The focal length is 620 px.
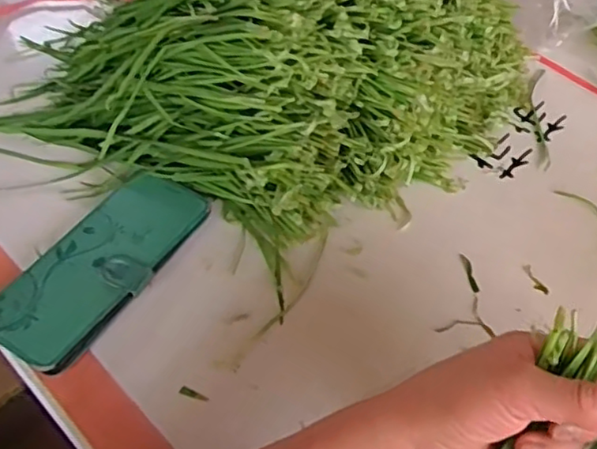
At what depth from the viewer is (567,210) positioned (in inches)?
18.73

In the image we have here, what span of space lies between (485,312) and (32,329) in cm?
30.7

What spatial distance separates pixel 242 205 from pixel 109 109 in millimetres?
138

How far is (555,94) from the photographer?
551 millimetres

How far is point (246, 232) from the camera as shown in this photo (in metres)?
0.501

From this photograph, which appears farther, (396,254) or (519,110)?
(519,110)

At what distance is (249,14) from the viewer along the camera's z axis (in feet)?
1.471

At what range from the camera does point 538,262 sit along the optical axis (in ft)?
1.482

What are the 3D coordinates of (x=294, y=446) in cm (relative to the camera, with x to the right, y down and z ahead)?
(0.1, 10.9, 32.2)

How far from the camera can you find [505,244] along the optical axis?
1.525 ft

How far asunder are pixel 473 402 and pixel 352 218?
22.4 cm

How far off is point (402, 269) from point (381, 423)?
0.175m

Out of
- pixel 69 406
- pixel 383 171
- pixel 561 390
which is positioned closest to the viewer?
pixel 561 390

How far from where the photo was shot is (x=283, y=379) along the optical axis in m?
0.432

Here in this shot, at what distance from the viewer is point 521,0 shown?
598 millimetres

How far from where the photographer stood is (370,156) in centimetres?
49.0

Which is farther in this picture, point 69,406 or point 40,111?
point 40,111

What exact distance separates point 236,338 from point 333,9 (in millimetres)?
244

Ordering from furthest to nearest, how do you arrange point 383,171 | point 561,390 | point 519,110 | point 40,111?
point 40,111 > point 519,110 > point 383,171 > point 561,390

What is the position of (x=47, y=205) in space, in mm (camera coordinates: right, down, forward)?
(-195, -17, 540)

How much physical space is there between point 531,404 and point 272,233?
0.846 ft

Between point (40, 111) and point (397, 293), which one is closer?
point (397, 293)

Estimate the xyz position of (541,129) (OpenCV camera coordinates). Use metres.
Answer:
(0.221, -0.086, 0.529)
